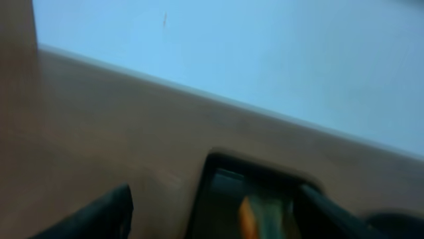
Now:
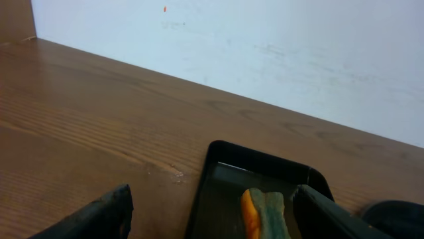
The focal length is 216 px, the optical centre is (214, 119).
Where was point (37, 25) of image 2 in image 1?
[38, 31]
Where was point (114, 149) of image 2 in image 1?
[113, 155]
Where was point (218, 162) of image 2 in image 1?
[217, 169]
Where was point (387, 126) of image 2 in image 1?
[382, 136]
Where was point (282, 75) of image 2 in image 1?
[279, 84]
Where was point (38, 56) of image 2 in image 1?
[38, 61]
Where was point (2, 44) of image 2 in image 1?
[4, 49]
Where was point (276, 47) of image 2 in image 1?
[274, 57]
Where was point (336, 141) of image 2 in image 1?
[332, 151]
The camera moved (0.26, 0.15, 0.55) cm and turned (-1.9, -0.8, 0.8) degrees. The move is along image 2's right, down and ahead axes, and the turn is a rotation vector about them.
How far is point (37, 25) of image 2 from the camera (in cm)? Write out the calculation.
Match in image 1: (38, 31)
Lens distortion: small
With the camera's turn undone = (38, 31) rotated by (1.9, 0.8, -0.8) degrees = (39, 26)
Parallax in x = 39 - 37 = 2 px, too small to triangulate
Depth: about 57.5 cm
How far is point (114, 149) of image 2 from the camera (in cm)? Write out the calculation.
Match in image 1: (113, 155)
Lens distortion: small
With the camera's turn undone = (113, 155) rotated by (1.9, 0.8, -0.8) degrees = (118, 149)
Parallax in x = 118 - 114 = 4 px, too small to triangulate
Depth: about 32.4 cm
